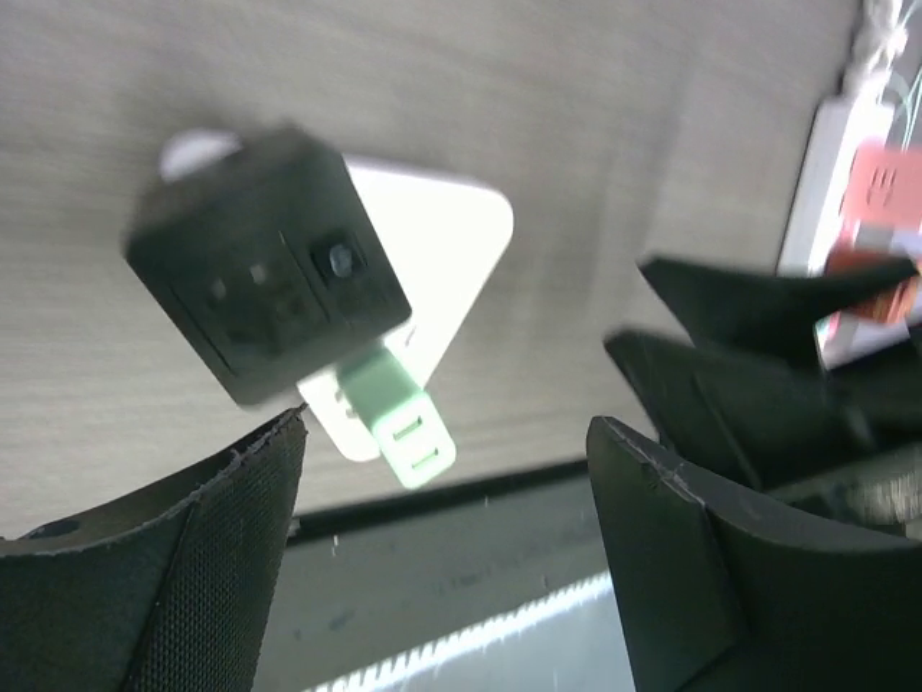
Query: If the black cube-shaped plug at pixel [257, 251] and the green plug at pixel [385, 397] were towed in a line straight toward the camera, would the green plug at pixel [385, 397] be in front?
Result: no
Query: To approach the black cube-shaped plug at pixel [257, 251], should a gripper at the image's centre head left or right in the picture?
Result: left
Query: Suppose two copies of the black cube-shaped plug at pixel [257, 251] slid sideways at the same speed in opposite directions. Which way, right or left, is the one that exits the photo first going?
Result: left
